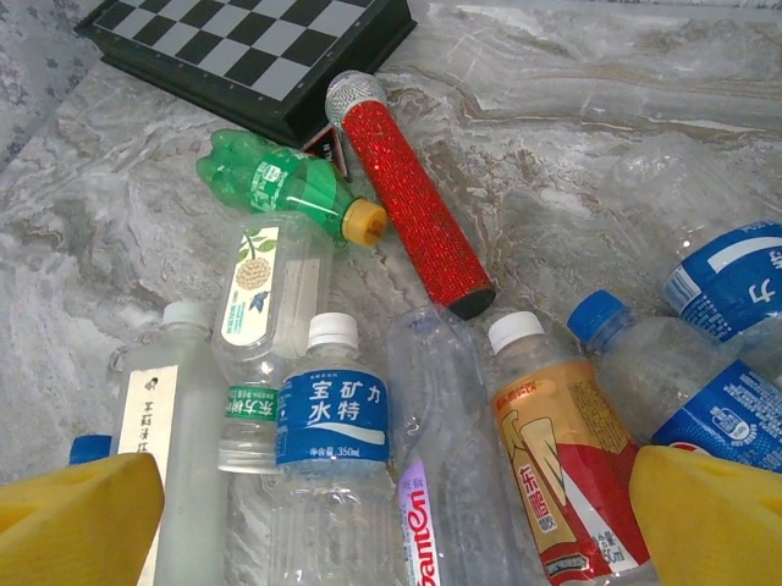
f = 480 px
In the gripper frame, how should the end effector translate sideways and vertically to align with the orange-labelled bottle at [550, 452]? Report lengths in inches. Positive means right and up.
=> 2.8, -3.4
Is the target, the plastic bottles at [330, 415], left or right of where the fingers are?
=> left
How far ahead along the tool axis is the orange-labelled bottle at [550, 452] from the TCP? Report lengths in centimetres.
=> 9.5
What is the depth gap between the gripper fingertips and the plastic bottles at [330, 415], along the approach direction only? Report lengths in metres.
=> 0.124
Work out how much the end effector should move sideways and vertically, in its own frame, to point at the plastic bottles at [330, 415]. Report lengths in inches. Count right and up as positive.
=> -1.3, -3.5
